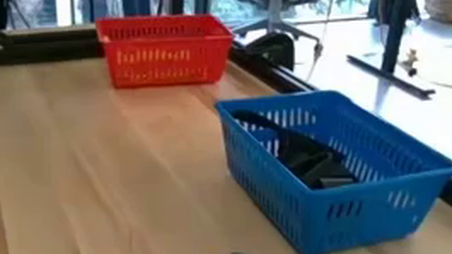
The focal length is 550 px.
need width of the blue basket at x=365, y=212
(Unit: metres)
0.157 metres.
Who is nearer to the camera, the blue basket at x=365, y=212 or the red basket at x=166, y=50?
The blue basket.
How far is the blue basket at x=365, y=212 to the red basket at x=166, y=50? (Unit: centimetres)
34.1 centimetres.
